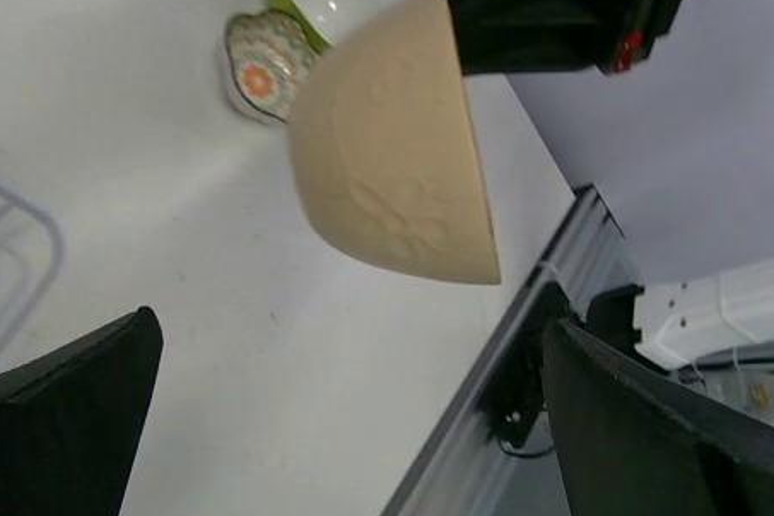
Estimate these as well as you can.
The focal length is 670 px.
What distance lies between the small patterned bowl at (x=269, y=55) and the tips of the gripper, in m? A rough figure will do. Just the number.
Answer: 0.45
